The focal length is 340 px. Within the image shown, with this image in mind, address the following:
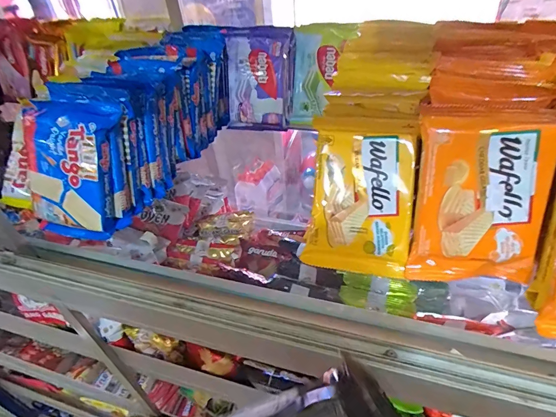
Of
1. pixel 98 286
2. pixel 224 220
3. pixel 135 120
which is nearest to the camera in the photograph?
pixel 98 286

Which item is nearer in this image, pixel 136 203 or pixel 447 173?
pixel 447 173

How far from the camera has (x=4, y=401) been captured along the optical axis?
124.6 cm

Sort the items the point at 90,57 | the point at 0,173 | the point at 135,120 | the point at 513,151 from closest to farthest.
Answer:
the point at 513,151 < the point at 135,120 < the point at 0,173 < the point at 90,57

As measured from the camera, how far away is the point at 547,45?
0.342 meters

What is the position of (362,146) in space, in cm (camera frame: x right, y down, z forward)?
(7.6, -5.5, 30.3)

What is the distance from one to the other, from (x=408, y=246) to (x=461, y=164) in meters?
0.082

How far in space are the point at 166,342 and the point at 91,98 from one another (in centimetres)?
32.4

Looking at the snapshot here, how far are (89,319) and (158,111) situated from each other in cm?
31.1

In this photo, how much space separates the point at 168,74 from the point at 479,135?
348mm

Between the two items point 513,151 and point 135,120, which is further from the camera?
point 135,120

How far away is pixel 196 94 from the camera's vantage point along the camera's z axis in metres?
0.469

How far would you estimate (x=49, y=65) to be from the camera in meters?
0.638

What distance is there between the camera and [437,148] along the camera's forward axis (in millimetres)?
251

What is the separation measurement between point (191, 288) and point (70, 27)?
0.568 metres

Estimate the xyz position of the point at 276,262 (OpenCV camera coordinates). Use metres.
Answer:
(-0.001, 0.090, 0.571)

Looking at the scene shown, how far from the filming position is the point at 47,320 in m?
0.566

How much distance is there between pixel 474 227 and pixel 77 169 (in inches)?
14.70

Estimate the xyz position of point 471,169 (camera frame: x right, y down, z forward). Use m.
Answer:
(0.145, -0.029, 0.249)

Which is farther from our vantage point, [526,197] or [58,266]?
[58,266]

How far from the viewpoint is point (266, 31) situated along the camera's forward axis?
0.501 metres

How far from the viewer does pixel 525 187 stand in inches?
9.57

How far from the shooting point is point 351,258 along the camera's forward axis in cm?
30.9
